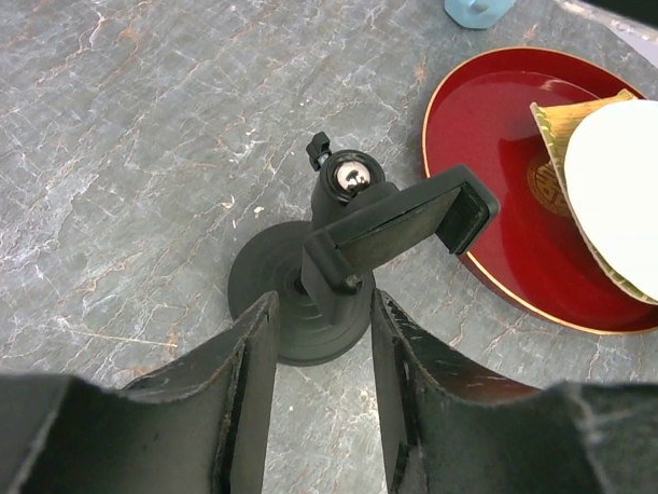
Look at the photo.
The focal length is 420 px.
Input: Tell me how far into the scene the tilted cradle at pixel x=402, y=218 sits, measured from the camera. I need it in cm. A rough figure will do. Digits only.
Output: 15
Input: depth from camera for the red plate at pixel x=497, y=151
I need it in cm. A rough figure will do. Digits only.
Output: 41
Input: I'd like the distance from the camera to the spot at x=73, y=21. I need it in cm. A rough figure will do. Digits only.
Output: 38
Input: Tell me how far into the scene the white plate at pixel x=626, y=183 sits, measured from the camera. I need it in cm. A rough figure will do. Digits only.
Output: 37
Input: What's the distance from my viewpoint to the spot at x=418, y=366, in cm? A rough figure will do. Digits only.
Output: 8
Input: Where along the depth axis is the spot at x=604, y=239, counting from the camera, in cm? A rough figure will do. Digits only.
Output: 33
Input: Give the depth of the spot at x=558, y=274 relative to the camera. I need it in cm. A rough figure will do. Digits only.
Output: 36
